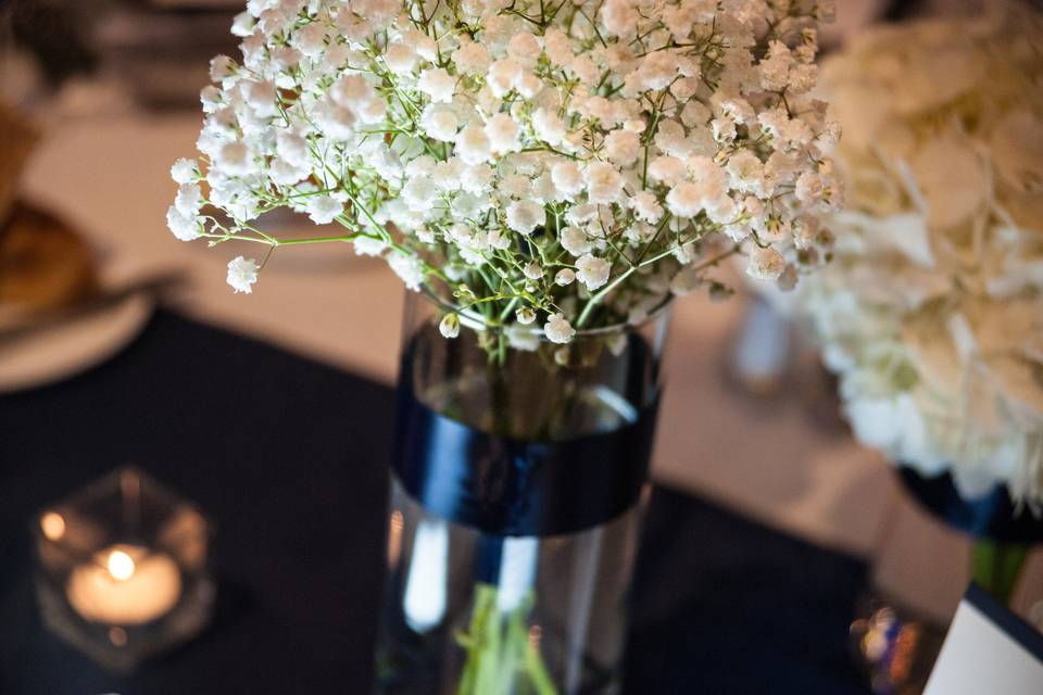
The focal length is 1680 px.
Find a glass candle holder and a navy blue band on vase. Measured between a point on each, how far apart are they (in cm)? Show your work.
Glass candle holder: at (123, 569), depth ≈ 61.4 cm
Navy blue band on vase: at (518, 474), depth ≈ 51.3 cm
Offset across the image ≈ 15.1 cm
Depth offset = 61.4 - 51.3 = 10.1 cm
Straight-line distance = √(offset across the image² + depth offset²) = √(15.1² + 10.1²) = 18.2 cm
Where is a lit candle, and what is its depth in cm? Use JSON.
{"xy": [125, 586], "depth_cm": 60.9}
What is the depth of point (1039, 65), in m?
0.57
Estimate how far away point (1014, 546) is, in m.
0.60
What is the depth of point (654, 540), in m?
0.67
